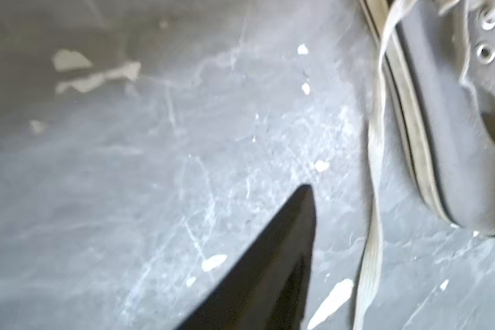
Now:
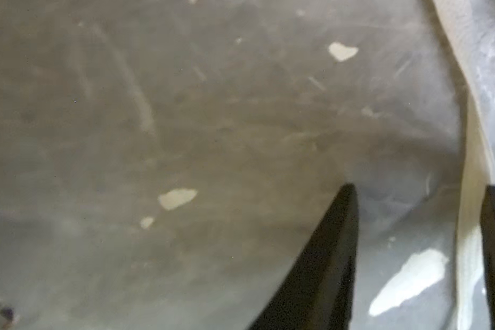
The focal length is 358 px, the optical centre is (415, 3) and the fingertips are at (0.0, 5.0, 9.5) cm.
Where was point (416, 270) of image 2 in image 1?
[337, 294]
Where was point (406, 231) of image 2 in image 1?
[335, 269]
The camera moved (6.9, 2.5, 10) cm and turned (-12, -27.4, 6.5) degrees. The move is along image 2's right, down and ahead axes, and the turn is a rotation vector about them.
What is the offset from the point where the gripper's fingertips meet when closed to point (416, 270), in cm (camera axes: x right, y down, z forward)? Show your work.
Same point in image 1: (337, 294)
Lens distortion: small
Without the rotation = (337, 294) rotated by (12, 27.4, -6.5) degrees = (538, 189)
Shift in x = 538 - 416 = 122 px
Pixels from centre = 538 - 415 = 123 px
Depth = (focal length * move right - pixels from centre * move ahead) / shift = (358 * 6.9 - 123 * 10) / 122 = (2470.2 - 1230) / 122 = 1240.2 / 122 = 10.2 cm
Right of the camera ≈ 0.0 cm
Down from the camera ≈ 7.1 cm
From the fingertips = (right, down, depth) - fingertips = (0.0, 7.1, 10.2) - (0.0, 5.0, 9.5) = (0.0, 2.1, 0.7) cm
Is that point where the fingertips would close? no
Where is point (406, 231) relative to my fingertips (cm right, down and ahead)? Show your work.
Same point in image 1: (335, 269)
Lens distortion: small
Without the rotation = (335, 269) rotated by (12, 27.4, -6.5) degrees = (533, 169)
Shift in x = 533 - 406 = 127 px
Pixels from centre = 533 - 415 = 118 px
Depth = (focal length * move right - pixels from centre * move ahead) / shift = (358 * 6.9 - 118 * 10) / 127 = (2470.2 - 1180) / 127 = 1290.2 / 127 = 10.2 cm
Right of the camera ≈ -0.2 cm
Down from the camera ≈ 6.1 cm
From the fingertips = (right, down, depth) - fingertips = (-0.2, 6.1, 10.2) - (0.0, 5.0, 9.5) = (-0.2, 1.1, 0.7) cm
Is that point where the fingertips would close? maybe
